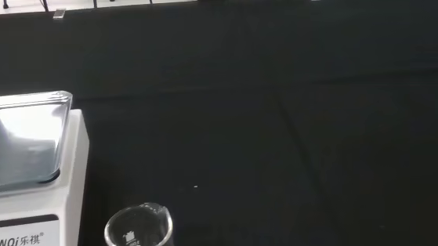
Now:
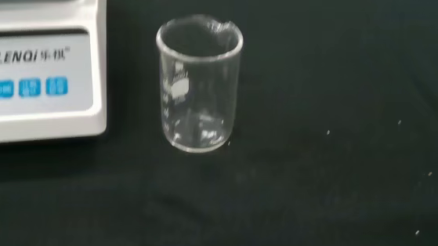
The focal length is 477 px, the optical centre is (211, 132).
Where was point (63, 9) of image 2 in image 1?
[41, 197]
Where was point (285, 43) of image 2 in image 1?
[234, 190]
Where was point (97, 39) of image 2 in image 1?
[65, 223]
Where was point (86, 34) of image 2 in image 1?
[57, 219]
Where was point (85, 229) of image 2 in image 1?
out of view
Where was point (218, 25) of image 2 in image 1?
[158, 209]
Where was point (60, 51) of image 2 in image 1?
[36, 236]
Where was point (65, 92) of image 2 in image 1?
out of view
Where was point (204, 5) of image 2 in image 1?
[171, 153]
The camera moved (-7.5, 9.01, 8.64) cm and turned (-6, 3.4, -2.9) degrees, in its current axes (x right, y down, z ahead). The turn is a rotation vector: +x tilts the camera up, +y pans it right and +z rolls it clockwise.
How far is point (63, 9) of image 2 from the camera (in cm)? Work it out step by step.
Same point in image 1: (41, 197)
Lens distortion: small
Without the rotation = (41, 197) rotated by (6, -3.4, 2.9) degrees = (8, 138)
Parallax in y = 138 − 9 = 129 px
Pixels from centre = 138 − 132 = 6 px
Depth = (focal length × move down − pixels from centre × move ahead) / parallax = (477 × 9.01 − 6 × 8.64) / 129 = (4297.77 − 51.84) / 129 = 4245.93 / 129 = 32.9 cm
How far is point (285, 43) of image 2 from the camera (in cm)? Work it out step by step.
Same point in image 1: (234, 190)
Lens distortion: small
Without the rotation = (234, 190) rotated by (6, -3.4, 2.9) degrees = (204, 140)
Parallax in y = 140 − 43 = 97 px
Pixels from centre = 140 − 132 = 8 px
Depth = (focal length × move down − pixels from centre × move ahead) / parallax = (477 × 9.01 − 8 × 8.64) / 97 = (4297.77 − 69.12) / 97 = 4228.65 / 97 = 43.6 cm
